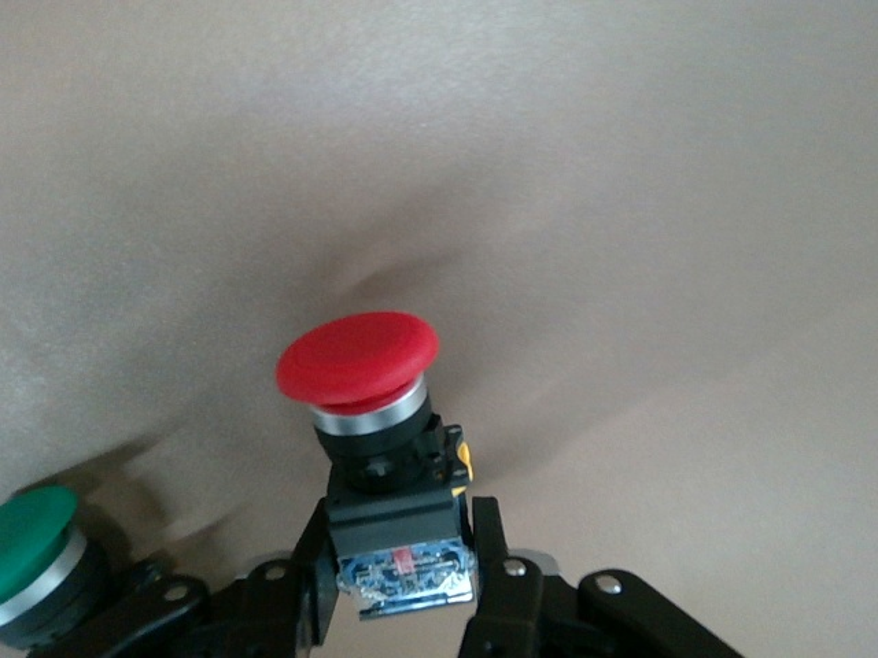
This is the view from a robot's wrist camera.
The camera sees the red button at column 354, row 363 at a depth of 12.4 centimetres.
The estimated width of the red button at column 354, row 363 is 4.1 centimetres.
